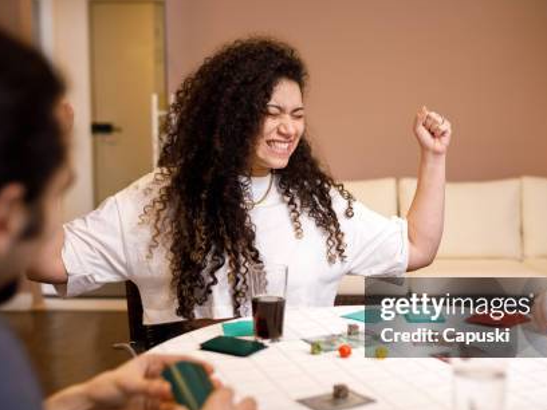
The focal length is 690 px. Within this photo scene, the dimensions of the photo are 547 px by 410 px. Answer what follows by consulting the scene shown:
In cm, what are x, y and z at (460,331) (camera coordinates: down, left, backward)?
(26, -38, -138)

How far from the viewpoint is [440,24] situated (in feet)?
15.2

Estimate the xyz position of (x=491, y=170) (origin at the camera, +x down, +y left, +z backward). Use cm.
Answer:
(-23, -149, -469)

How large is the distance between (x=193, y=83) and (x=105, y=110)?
15.9 feet

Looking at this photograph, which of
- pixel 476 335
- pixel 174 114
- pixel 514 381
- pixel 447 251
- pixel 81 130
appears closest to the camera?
pixel 514 381

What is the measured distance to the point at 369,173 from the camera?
15.6ft

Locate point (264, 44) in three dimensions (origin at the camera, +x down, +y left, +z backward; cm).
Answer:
(-46, 2, -201)

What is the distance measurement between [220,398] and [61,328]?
3.83 meters

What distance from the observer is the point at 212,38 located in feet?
15.2

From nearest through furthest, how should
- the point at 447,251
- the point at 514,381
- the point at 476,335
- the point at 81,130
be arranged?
the point at 514,381
the point at 476,335
the point at 447,251
the point at 81,130

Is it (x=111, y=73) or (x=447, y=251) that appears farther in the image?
(x=111, y=73)

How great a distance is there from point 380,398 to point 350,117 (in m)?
3.80

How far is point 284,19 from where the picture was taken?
183 inches

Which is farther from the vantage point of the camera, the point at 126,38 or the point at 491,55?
the point at 126,38

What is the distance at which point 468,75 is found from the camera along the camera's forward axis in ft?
15.3

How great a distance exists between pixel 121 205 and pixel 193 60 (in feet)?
9.69

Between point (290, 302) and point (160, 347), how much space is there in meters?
0.61

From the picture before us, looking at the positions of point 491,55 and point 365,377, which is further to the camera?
point 491,55

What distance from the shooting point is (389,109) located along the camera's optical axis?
185 inches

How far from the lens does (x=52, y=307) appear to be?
5.06m

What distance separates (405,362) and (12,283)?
2.30 ft

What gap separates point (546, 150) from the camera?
4679 millimetres

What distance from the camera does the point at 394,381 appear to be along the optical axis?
44.3 inches
